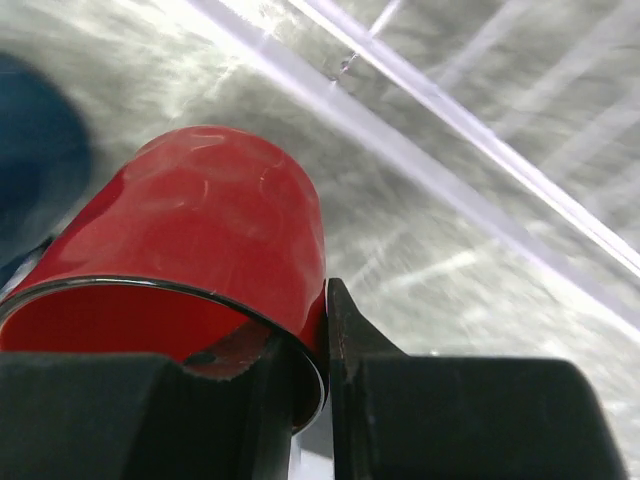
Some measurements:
Q: Give a pixel on the red mug, and its distance along the optical axis in m. (Use "not visible" if it's out of view.)
A: (x=201, y=229), 0.102 m
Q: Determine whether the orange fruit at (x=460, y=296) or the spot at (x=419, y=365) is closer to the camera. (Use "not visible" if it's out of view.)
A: not visible
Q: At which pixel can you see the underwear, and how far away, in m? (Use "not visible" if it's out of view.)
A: not visible
